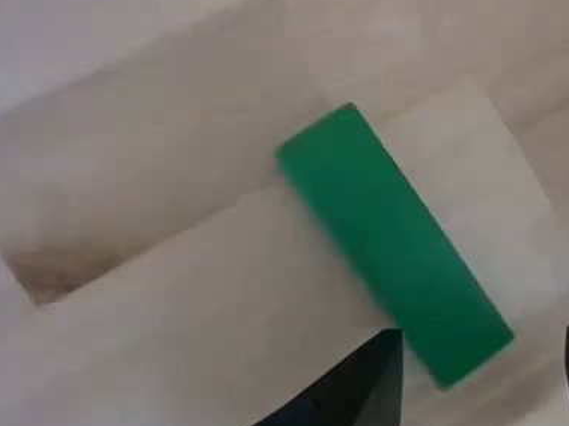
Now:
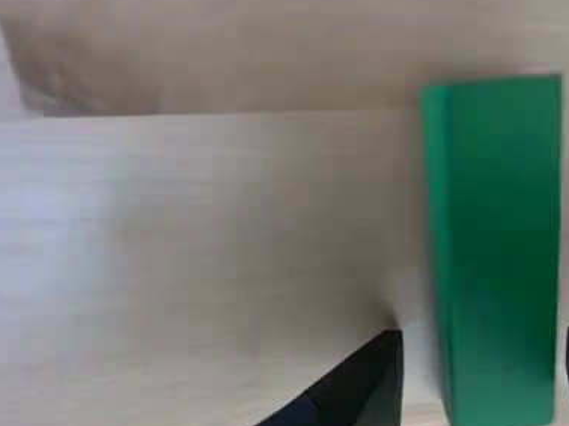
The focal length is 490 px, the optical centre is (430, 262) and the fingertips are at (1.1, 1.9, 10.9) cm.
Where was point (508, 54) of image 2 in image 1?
[317, 100]
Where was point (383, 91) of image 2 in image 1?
[255, 169]
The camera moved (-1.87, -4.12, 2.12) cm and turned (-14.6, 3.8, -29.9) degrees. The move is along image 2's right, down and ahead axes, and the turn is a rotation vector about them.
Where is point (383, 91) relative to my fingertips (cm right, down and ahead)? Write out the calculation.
In image 1: (255, 169)
Lens distortion: small
Without the rotation = (255, 169) rotated by (14.6, -3.8, 29.9) degrees = (312, -67)
Parallax in y = -67 − 91 = -158 px
Pixels from centre = -67 − 262 = -329 px
Depth = (focal length × move down − pixels from centre × move ahead) ÷ parallax = (490 × (-4.12) − (-329) × 2.12) ÷ (-158) = (-2018.8 − (-697.48)) ÷ (-158) = -1321.32 ÷ (-158) = 8.4 cm
Right of the camera = (x − centre x) × depth ÷ focal length = (383 − 430) × 8.4 ÷ 490 = -0.8 cm
Down from the camera = (y − centre y) × depth ÷ focal length = (91 − 262) × 8.4 ÷ 490 = -2.9 cm
From the fingertips = (right, down, depth) − fingertips = (-0.8, -2.9, 8.4) − (1.1, 1.9, 10.9) = (-1.9, -4.8, -2.5) cm
Between the fingers? no
